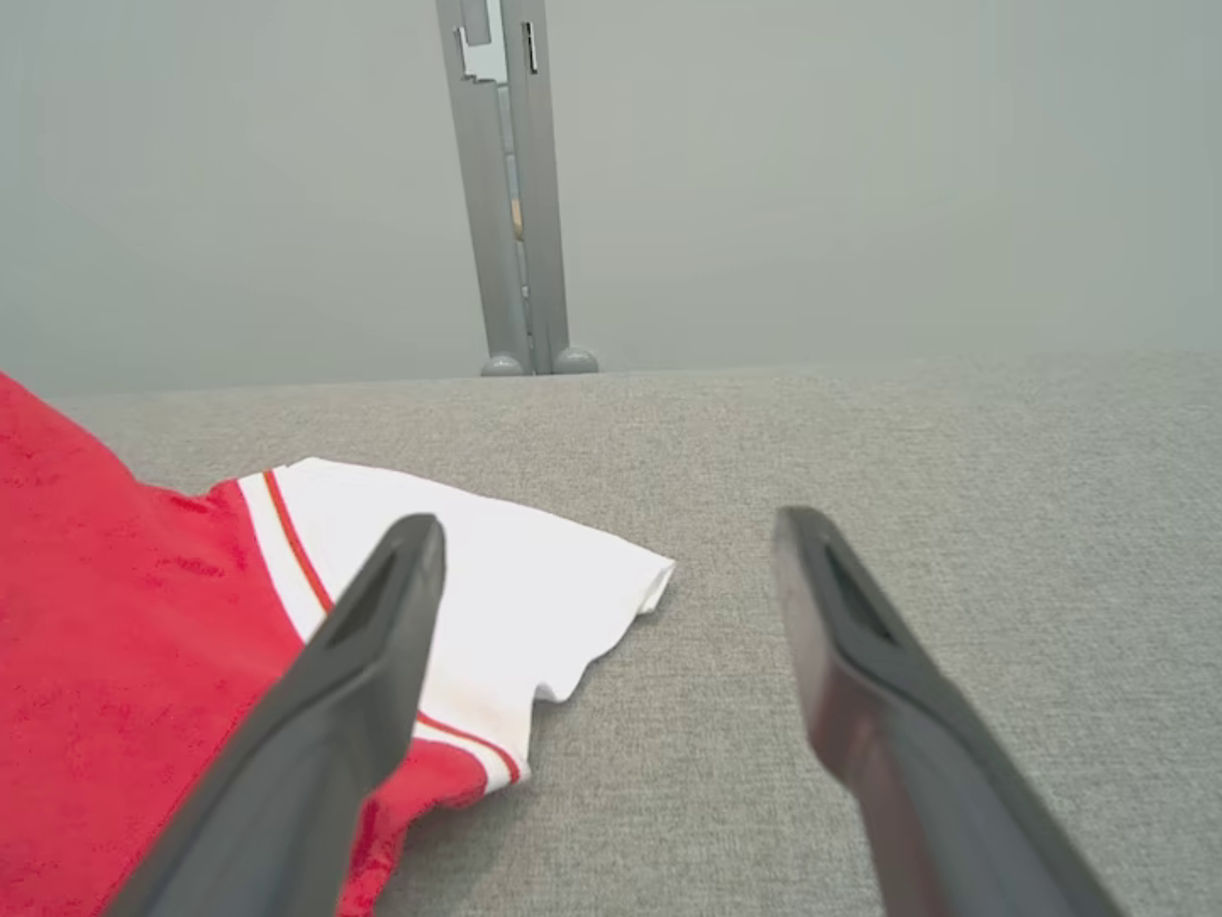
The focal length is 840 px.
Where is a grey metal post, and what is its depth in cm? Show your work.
Position in the image: (504, 117)
Endpoints: (454, 124), (552, 112)
Size in the image = sqrt((552 - 454)^2 + (124 - 112)^2) = 99 px
Physical size: about 7.6 cm
Depth = focal length * physical size / size in the image = 840 * 7.6 / 99 = 64.5 cm
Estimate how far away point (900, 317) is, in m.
0.724
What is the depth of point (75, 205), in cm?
68.6
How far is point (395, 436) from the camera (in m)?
0.376
